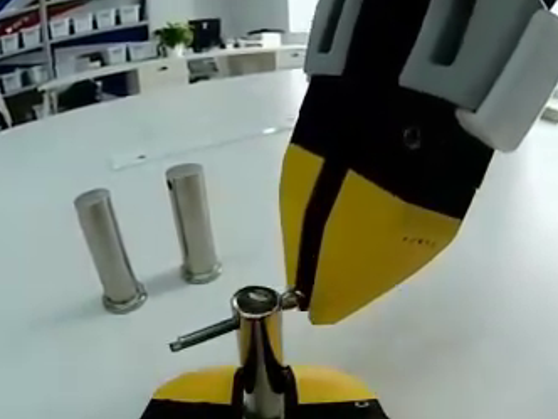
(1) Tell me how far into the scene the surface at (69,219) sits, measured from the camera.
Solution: 10.6 inches
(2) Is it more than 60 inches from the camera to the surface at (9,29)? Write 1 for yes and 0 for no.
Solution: 1
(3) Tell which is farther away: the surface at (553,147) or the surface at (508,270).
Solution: the surface at (553,147)
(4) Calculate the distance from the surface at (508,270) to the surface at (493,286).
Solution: 1.0 inches
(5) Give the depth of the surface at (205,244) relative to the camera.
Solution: 7.6 inches
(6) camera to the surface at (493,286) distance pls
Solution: 7.0 inches
